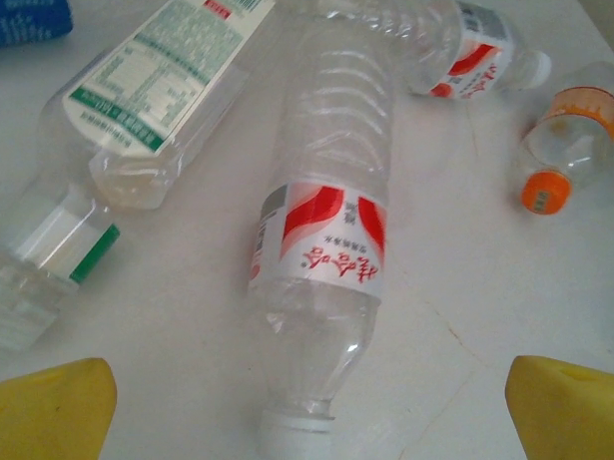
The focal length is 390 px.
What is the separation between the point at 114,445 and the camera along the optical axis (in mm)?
169

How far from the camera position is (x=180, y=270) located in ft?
0.670

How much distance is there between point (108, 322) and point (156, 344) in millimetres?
25

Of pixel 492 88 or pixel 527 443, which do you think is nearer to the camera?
pixel 527 443

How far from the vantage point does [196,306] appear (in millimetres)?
201

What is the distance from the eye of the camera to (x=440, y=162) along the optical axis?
0.993ft

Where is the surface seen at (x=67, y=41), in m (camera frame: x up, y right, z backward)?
(0.107, -0.136, -0.220)

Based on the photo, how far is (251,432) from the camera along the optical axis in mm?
192

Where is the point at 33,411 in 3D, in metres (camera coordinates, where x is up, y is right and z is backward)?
(-0.032, -0.048, -0.068)

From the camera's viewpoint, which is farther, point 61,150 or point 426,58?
point 426,58

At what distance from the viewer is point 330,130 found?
0.196 meters

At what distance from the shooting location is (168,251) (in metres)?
0.205

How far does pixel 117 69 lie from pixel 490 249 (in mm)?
266

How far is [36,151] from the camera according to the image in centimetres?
19.5

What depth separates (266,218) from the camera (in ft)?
0.604

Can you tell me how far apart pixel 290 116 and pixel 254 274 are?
0.081 m

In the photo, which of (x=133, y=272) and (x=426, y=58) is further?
(x=426, y=58)

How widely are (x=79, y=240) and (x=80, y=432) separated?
91 millimetres

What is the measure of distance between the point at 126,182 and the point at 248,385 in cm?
11.5

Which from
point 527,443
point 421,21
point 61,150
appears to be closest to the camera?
point 527,443

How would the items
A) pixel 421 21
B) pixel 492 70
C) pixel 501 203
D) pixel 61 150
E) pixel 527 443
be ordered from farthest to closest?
pixel 501 203
pixel 492 70
pixel 421 21
pixel 61 150
pixel 527 443

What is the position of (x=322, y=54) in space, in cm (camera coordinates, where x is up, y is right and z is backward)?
(9.6, 0.9, -21.3)

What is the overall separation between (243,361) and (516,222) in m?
0.242
